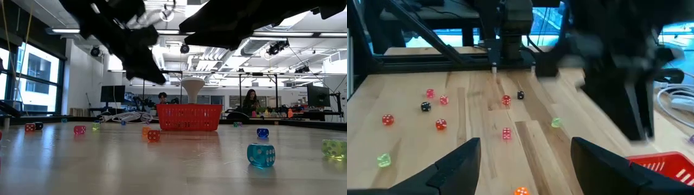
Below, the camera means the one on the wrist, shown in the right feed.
Q1. From the tips of the fingers, how far forward along the approach axis is the red die at (506, 133)? (Unit: millimetres)
A1. That'd be 203 mm.

Q2. Do we move right or left to line up with the red die at (506, 133)?
A2. left

